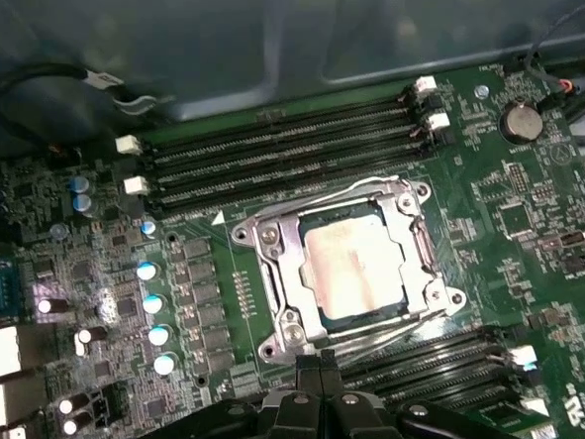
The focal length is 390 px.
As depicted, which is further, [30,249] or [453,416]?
[30,249]

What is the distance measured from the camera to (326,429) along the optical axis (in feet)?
0.359

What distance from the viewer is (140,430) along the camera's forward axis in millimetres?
168

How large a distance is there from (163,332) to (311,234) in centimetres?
7.8

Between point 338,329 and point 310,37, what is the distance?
0.128 metres

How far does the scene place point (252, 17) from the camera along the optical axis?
0.473ft

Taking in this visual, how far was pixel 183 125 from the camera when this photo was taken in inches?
7.77

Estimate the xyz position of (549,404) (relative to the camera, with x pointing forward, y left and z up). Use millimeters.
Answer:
(186, -123, -88)

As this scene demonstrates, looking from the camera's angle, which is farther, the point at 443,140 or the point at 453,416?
the point at 443,140

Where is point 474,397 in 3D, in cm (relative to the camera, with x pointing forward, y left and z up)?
(17.8, -8.3, -8.1)

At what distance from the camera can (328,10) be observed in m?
0.149

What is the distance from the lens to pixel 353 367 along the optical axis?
179 mm

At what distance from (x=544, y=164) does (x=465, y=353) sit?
11.2 centimetres

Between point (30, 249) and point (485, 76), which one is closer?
point (30, 249)

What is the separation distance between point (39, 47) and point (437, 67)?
18.5cm

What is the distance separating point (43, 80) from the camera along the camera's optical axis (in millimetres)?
144

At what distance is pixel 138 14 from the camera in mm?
130

